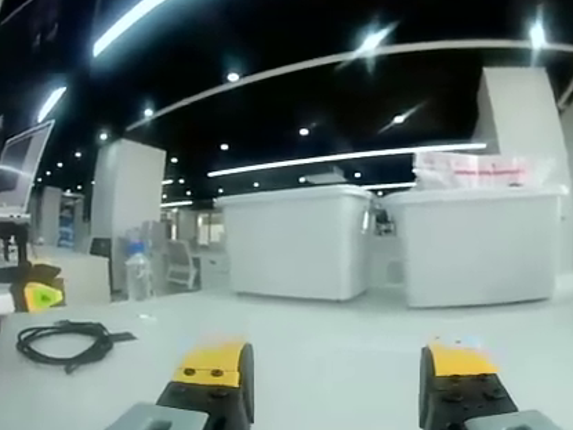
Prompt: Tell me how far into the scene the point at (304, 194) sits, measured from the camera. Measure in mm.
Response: About 689mm.

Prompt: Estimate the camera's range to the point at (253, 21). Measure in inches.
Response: Its depth is about 93.7in.

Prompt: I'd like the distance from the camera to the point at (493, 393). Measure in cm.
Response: The depth is 5.6cm.

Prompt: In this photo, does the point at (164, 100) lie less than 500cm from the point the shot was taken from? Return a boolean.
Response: True

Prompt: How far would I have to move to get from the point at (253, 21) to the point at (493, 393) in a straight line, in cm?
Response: 303.4cm or so.

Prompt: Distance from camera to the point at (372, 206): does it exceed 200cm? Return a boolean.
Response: False

